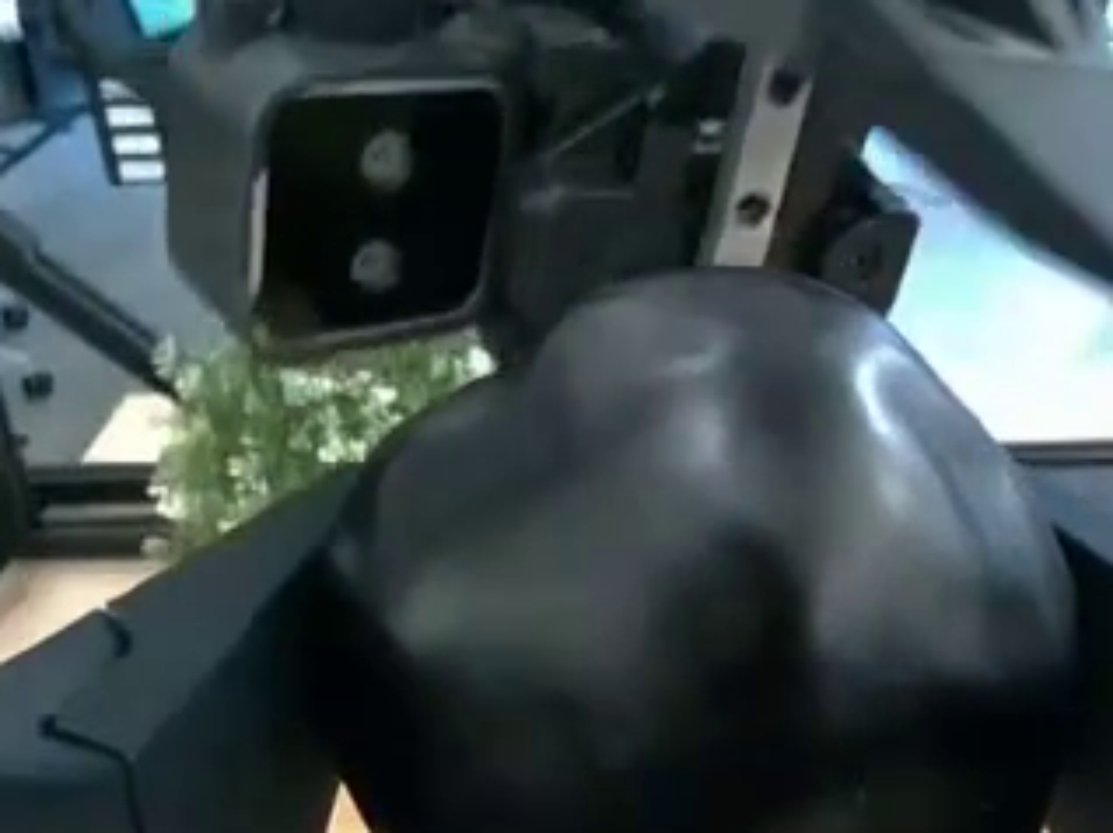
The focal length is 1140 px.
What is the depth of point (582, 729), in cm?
7.1
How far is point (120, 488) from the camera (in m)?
0.71
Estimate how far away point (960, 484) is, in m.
0.08
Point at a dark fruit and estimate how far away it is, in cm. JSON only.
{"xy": [691, 579], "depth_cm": 7.1}
